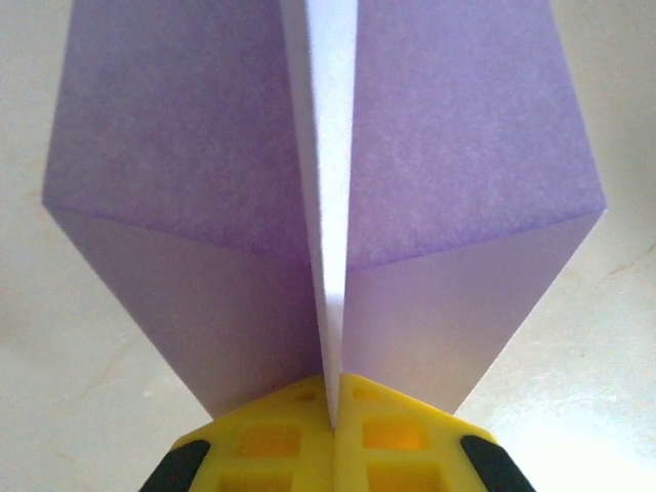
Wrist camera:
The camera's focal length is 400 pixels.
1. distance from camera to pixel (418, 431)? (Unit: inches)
3 inches
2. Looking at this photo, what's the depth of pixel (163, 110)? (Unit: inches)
4 inches
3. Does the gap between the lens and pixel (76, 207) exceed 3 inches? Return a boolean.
true
